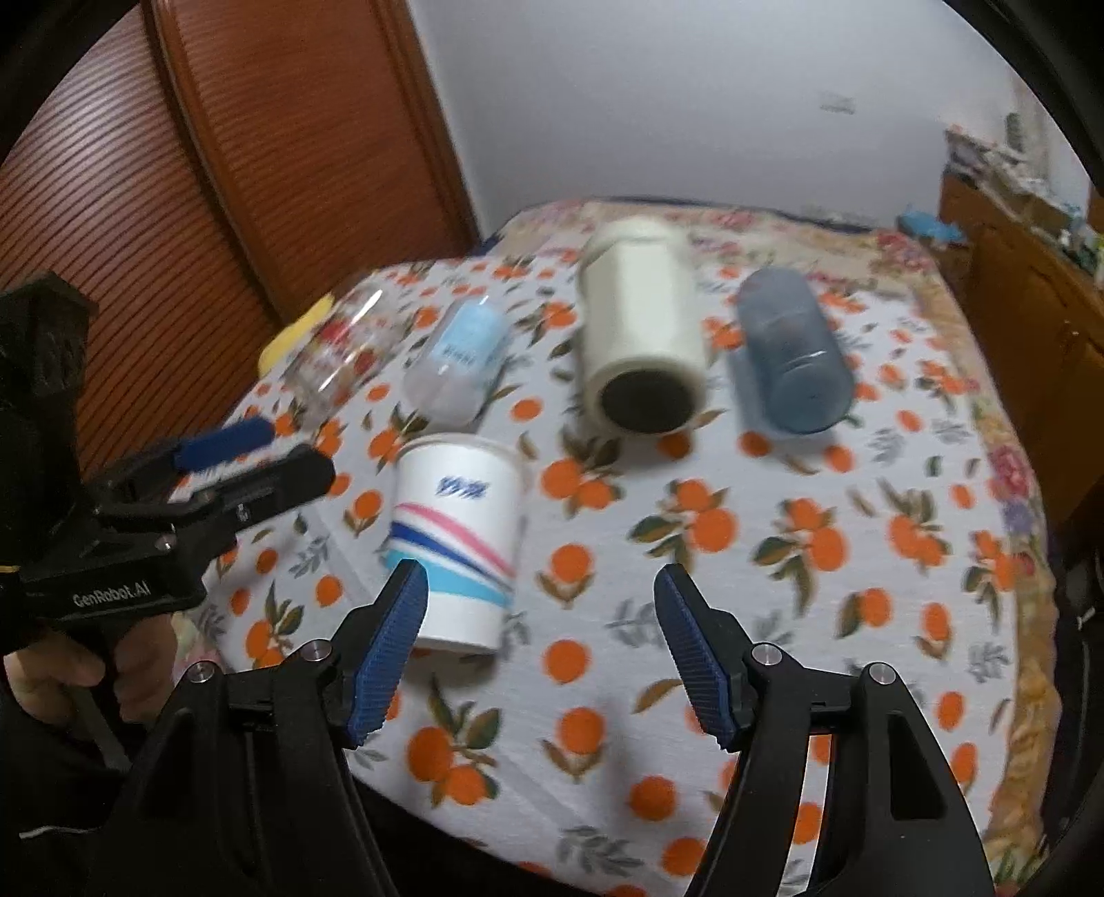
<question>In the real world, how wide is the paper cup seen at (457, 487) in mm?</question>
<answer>That'd be about 56 mm.</answer>
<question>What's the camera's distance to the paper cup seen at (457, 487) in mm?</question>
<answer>173 mm from the camera.</answer>
